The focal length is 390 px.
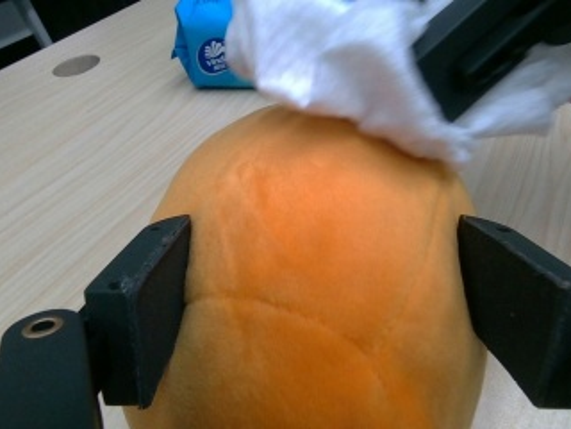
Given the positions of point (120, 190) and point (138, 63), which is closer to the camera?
point (120, 190)

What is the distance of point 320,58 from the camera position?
8.5 cm

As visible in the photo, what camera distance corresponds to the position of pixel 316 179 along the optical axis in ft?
0.276

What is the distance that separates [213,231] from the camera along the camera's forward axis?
82mm

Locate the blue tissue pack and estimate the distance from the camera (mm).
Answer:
(209, 49), 309 mm

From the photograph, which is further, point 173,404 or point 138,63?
point 138,63

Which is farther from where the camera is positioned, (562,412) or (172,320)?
(562,412)

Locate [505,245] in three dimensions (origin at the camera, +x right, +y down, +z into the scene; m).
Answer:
(0.044, 0.006, 0.077)

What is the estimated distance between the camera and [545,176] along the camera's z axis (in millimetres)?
227

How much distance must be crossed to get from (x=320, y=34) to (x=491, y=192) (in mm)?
180

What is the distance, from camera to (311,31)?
0.278 feet

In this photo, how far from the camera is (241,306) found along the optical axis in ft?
0.247

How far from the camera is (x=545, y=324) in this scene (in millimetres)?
68

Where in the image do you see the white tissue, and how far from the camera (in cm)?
[357, 61], 8.2 cm

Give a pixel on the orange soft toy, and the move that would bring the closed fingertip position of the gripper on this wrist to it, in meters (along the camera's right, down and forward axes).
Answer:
[322, 286], offset (-0.004, 0.006, -0.041)

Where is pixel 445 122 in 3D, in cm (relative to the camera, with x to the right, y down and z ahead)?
(3.7, -2.2, 9.0)

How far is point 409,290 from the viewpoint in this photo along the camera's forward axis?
7.6cm

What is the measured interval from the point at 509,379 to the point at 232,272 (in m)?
0.137

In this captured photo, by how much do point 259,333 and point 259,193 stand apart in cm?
2.7
